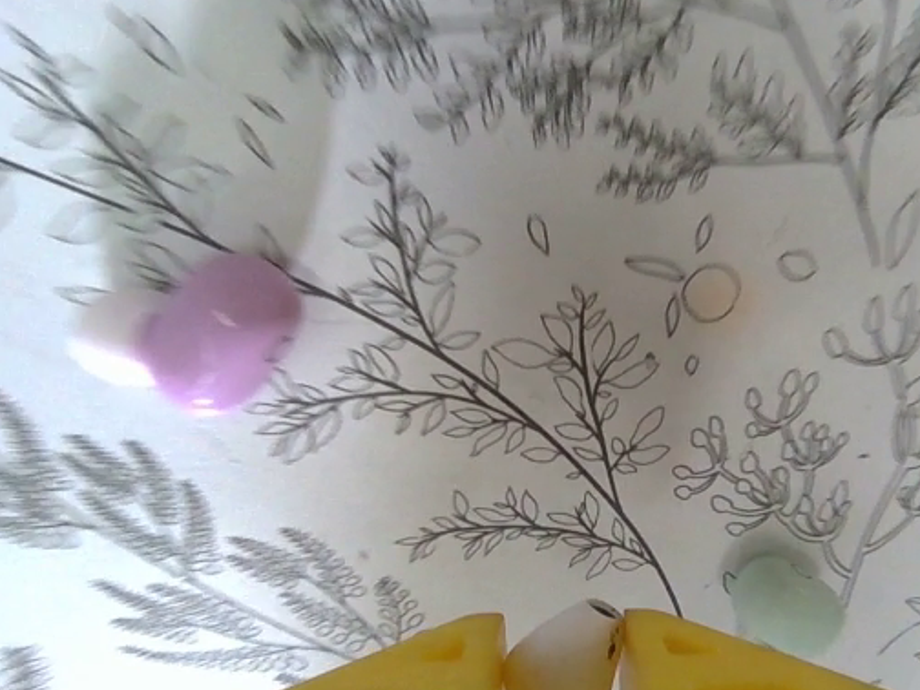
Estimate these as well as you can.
When handing tools across in bottom-to-top image order, which of the whitish earbud at [568, 670] or the lilac earbud at [221, 329] passes over first?
[1] the lilac earbud
[2] the whitish earbud
Answer:
2
If the lilac earbud at [221, 329] were spun around to face directly toward the whitish earbud at [568, 670], which side of the picture would it be facing, right or left?
[1] right
[2] left
Answer:
1
In image coordinates where x increases rightward, what sign, negative or positive, does the horizontal displacement from the whitish earbud at [568, 670] to the lilac earbud at [221, 329] have?
[1] positive
[2] negative
Answer:
2
